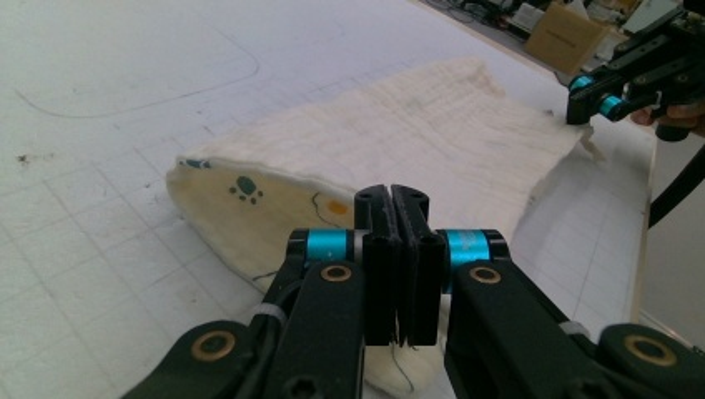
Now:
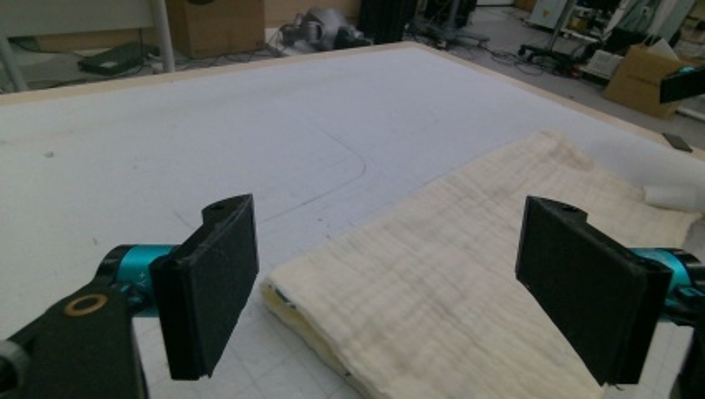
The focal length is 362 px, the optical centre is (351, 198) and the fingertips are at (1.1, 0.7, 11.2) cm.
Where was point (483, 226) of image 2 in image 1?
[395, 130]
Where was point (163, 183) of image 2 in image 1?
[3, 61]
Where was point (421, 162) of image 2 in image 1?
[323, 69]
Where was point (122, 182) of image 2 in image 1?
out of view
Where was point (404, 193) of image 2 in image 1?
[298, 95]
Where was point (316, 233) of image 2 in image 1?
[193, 124]
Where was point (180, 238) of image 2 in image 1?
[22, 118]
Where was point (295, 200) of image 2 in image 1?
[173, 92]
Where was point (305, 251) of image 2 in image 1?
[178, 139]
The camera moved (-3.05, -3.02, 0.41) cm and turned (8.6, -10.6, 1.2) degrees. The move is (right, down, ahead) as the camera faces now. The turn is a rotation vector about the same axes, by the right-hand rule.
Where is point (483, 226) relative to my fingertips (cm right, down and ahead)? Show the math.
In image 1: (395, 130)
Lens distortion: small
Without the rotation = (395, 130) rotated by (-8.6, 10.6, -1.2) degrees = (463, 182)
Disparity in y = 182 - 226 = -44 px
Pixels from centre = 182 - 198 = -16 px
Depth = (focal length * move down - pixels from centre * move ahead) / disparity = (362 * (-3.02) - (-16) * 0.41) / (-44) = (-1093.24 - (-6.56)) / (-44) = -1086.68 / (-44) = 24.7 cm
Right of the camera = (x - centre x) * depth / focal length = (483 - 351) * 24.7 / 362 = 9.0 cm
Down from the camera = (y - centre y) * depth / focal length = (226 - 198) * 24.7 / 362 = 1.9 cm
From the fingertips = (right, down, depth) - fingertips = (9.0, 1.9, 24.7) - (1.1, 0.7, 11.2) = (7.9, 1.2, 13.5) cm
Is that point where the fingertips would close? no
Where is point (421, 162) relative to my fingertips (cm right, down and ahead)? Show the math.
In image 1: (323, 69)
Lens distortion: small
Without the rotation = (323, 69) rotated by (-8.6, 10.6, -1.2) degrees = (388, 127)
Disparity in y = 127 - 162 = -35 px
Pixels from centre = 127 - 198 = -71 px
Depth = (focal length * move down - pixels from centre * move ahead) / disparity = (362 * (-3.02) - (-71) * 0.41) / (-35) = (-1093.24 - (-29.11)) / (-35) = -1064.13 / (-35) = 30.4 cm
Right of the camera = (x - centre x) * depth / focal length = (421 - 351) * 30.4 / 362 = 5.9 cm
Down from the camera = (y - centre y) * depth / focal length = (162 - 198) * 30.4 / 362 = -3.0 cm
From the fingertips = (right, down, depth) - fingertips = (5.9, -3.0, 30.4) - (1.1, 0.7, 11.2) = (4.8, -3.7, 19.2) cm
Is that point where the fingertips would close? no
